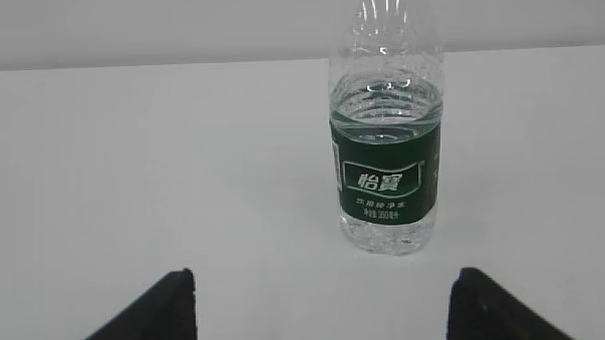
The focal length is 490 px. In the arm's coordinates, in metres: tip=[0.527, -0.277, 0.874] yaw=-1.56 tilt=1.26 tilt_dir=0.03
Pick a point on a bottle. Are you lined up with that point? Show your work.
Bottle: at (386, 57)
Spot straight below the gripper: below the image
Gap right in the image: about 0.034 m
Gap up in the image: about 0.138 m
Image right, in the arm's axes = (cos(yaw), sin(yaw)) = (cos(-1.56), sin(-1.56)) = (0.011, -1.000)
Image up, in the arm's axes = (-sin(yaw), cos(yaw)) = (1.000, 0.011)
Move = gap right * image right + gap up * image up = 0.034 * (0.011, -1.000) + 0.138 * (1.000, 0.011) = (0.138, -0.032) m
New position = tip + move = (0.527, -0.277) + (0.138, -0.032) = (0.665, -0.309) m
Length of the move = sqrt(0.138^2 + (-0.032)^2) = 0.142 m
Lined up (within 0.02 m)? 0.142 >= 0.02, so no
